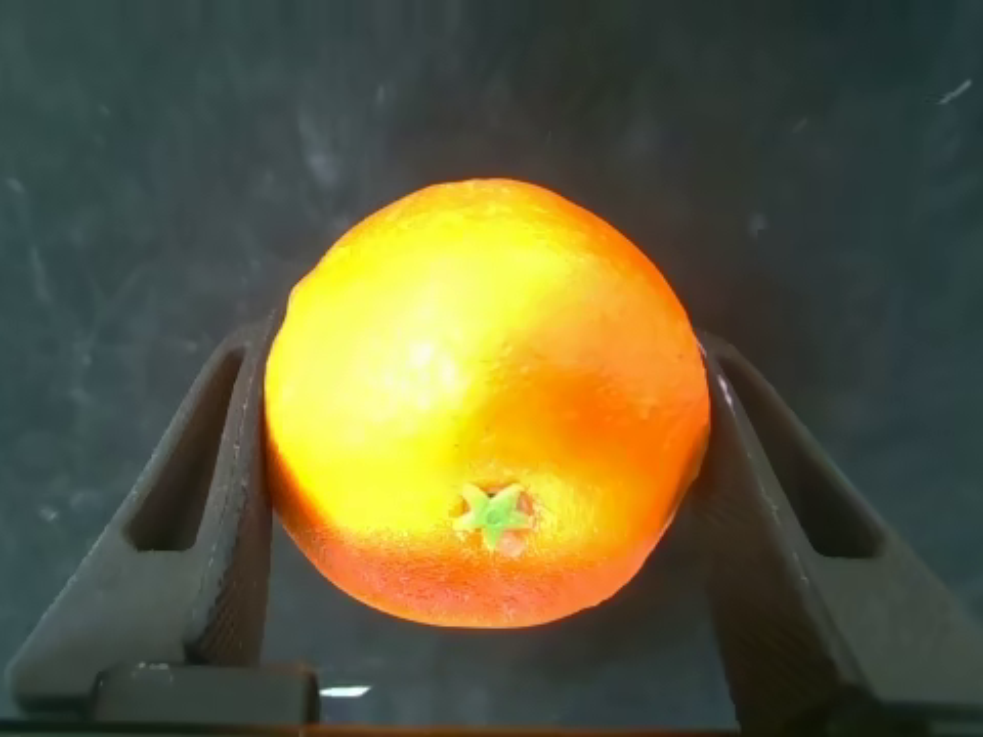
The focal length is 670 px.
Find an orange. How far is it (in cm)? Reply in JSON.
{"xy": [486, 385], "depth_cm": 8.8}
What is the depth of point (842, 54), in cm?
15.9
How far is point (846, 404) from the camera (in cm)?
19.5
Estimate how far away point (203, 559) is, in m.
0.081
